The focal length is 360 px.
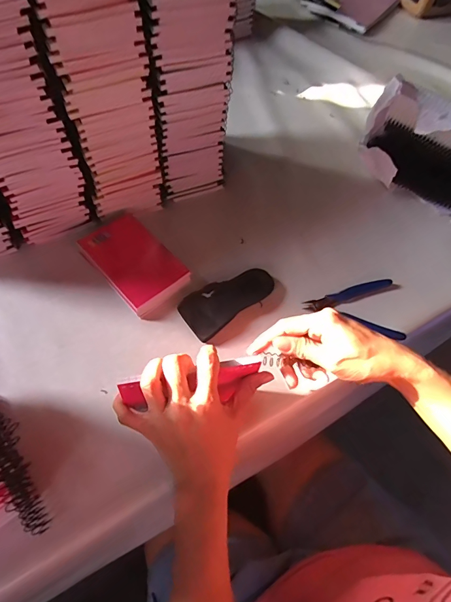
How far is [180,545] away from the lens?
0.969 feet

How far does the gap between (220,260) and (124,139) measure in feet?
0.613

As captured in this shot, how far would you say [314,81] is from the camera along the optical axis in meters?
0.704

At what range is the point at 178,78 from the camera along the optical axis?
403 millimetres

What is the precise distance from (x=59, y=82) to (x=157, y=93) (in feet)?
0.333

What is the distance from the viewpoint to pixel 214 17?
368 millimetres

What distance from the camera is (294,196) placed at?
552mm

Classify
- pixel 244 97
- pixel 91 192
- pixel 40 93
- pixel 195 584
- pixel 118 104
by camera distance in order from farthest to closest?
1. pixel 244 97
2. pixel 91 192
3. pixel 118 104
4. pixel 40 93
5. pixel 195 584

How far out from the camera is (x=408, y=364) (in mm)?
317

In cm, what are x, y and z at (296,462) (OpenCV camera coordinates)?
(10.8, 24.7, 55.5)

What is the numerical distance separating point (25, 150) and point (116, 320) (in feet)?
0.679

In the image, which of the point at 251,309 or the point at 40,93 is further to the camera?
the point at 251,309

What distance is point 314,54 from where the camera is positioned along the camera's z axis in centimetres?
73.1

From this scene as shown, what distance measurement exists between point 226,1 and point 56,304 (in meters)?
0.371

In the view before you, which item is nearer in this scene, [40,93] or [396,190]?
[40,93]

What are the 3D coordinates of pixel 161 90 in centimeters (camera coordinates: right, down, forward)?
(-7.1, -23.4, 40.5)

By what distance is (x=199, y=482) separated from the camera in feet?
1.005

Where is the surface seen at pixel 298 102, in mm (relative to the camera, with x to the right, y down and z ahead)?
(135, -368, 675)

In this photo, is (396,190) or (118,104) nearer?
(118,104)

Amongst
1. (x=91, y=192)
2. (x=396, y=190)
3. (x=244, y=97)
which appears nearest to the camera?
(x=91, y=192)

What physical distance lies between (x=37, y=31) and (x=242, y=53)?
1.769 ft

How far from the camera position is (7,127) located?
360 mm

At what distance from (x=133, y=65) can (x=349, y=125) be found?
0.421m
